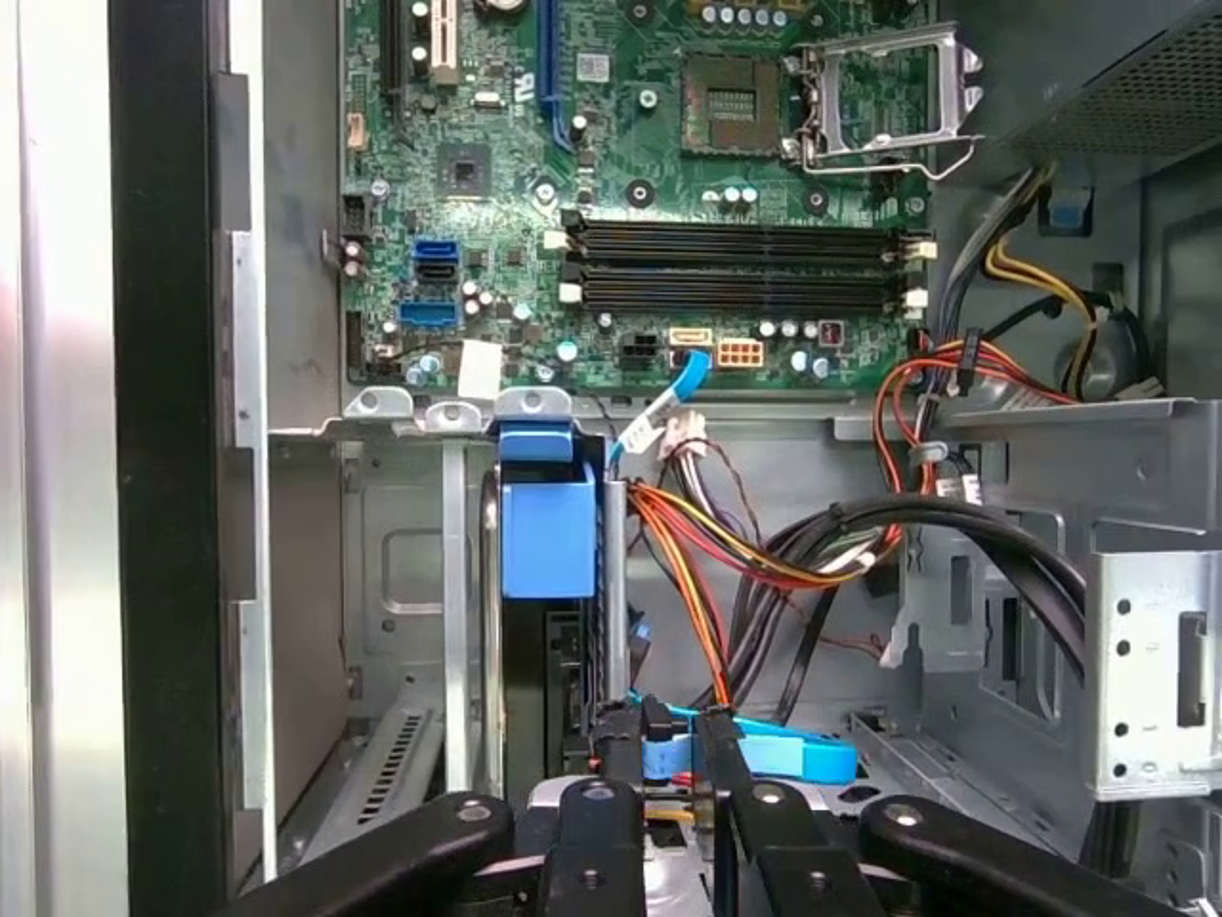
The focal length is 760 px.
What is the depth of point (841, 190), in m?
0.324
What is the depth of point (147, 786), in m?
0.151
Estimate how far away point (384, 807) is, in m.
0.227
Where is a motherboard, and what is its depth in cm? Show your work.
Position in the image: (579, 195)
Endpoints: (342, 196), (927, 196)
Size in pixels = 927 − 342 = 585 px
True size ≈ 24.5 cm
Depth = focal length × true size / size in pixels = 760 × 24.5 / 585 = 31.8 cm
